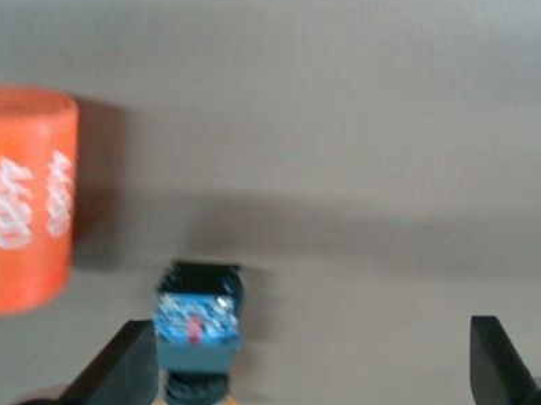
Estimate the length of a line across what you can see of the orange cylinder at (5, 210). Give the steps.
Real size ≈ 9.2 cm
Edges: (5, 86), (5, 313)
Size in pixels = 313 - 86 = 227 px
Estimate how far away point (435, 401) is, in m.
0.282
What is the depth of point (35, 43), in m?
0.222
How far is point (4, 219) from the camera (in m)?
0.200
